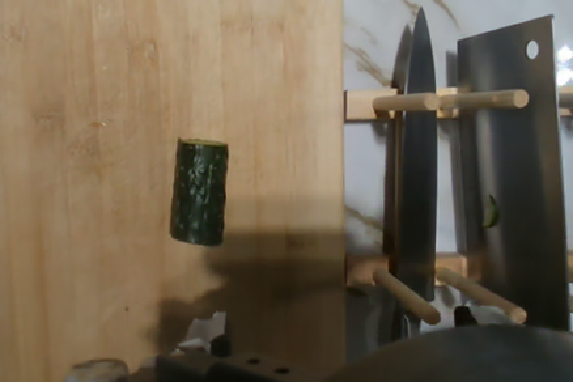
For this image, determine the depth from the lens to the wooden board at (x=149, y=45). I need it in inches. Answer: 14.7 in
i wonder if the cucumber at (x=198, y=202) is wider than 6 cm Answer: no
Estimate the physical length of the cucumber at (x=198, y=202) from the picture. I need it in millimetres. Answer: 62 mm
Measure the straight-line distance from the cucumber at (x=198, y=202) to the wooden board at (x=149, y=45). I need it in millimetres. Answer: 106 mm
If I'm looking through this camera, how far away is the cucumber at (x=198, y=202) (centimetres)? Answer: 35.0 cm
